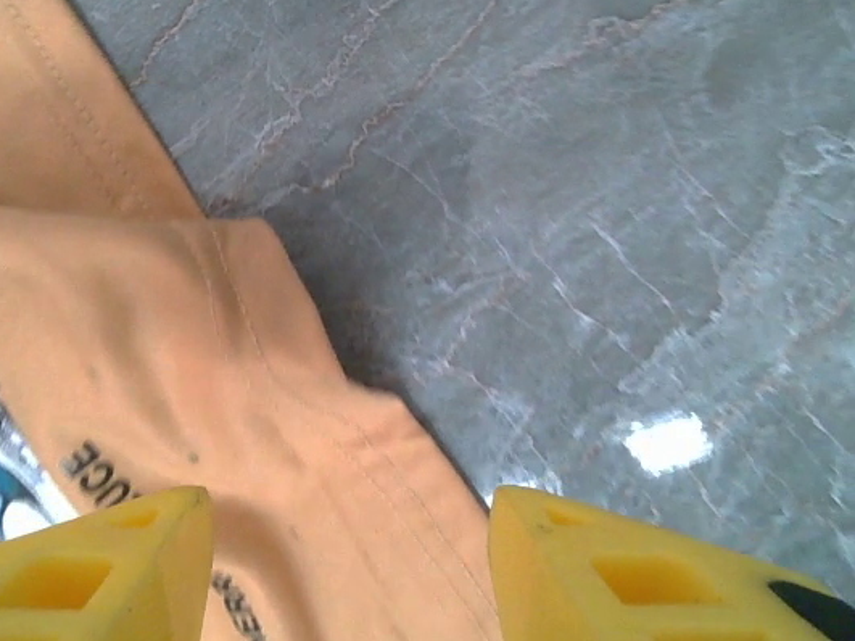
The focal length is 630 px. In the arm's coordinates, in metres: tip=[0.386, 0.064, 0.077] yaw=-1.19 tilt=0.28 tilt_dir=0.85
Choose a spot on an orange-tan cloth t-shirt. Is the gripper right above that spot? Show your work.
Orange-tan cloth t-shirt: pixel (57, 347)
Spot straight below the gripper: (380, 384)
Error right in the image ≈ -0.063 m
Error up in the image ≈ 0.015 m
Image right, in the arm's axes = (cos(yaw), sin(yaw)) = (cos(-1.19), sin(-1.19)) = (0.372, -0.928)
Image up, in the arm's axes = (-sin(yaw), cos(yaw)) = (0.928, 0.372)
Move = error right · image right + error up · image up = -0.063 · (0.372, -0.928) + 0.015 · (0.928, 0.372) = (-0.010, 0.064) m
Goal = tip + move = (0.386, 0.064) + (-0.010, 0.064) = (0.376, 0.128) m
Distance to move = √((-0.010)² + 0.064²) = 0.065 m
Lined up (within 0.02 m)? 0.065 ≥ 0.02, so no
